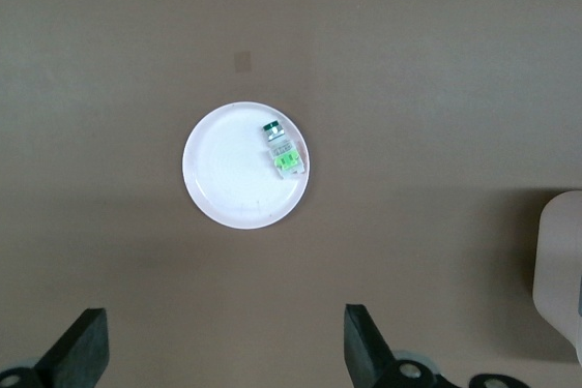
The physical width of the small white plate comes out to 18.6 centimeters.
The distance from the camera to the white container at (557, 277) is 51.4 centimeters.
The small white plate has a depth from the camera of 60.1 centimeters.
